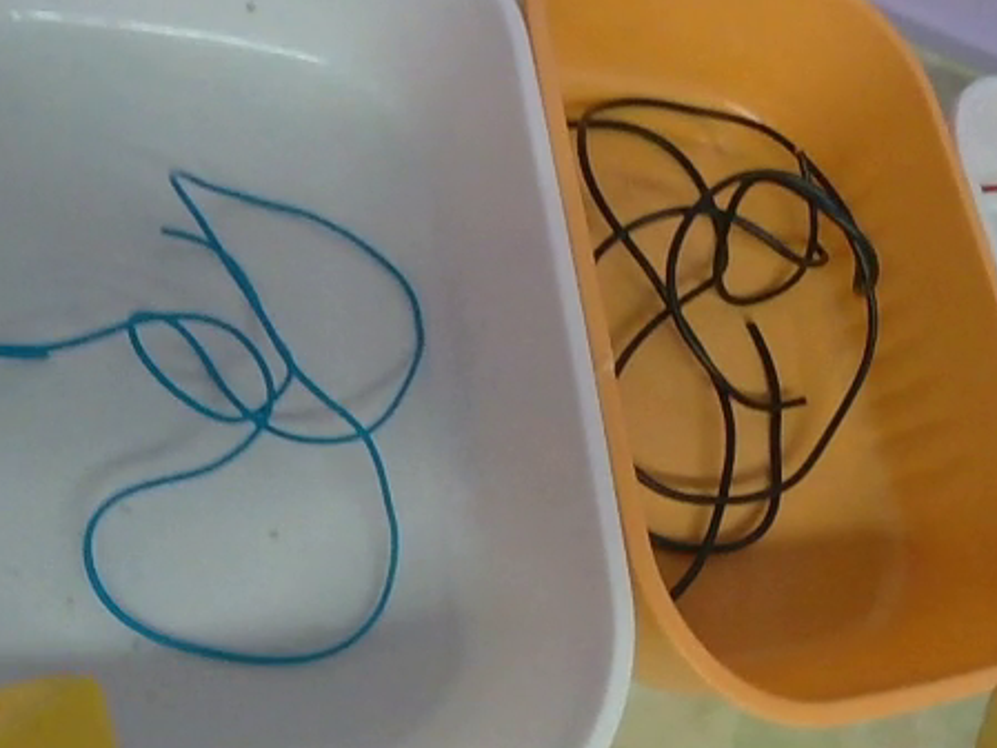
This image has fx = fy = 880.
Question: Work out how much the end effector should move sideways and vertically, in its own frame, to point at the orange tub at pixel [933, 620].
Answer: right 126mm, down 128mm

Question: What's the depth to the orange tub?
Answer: around 281mm

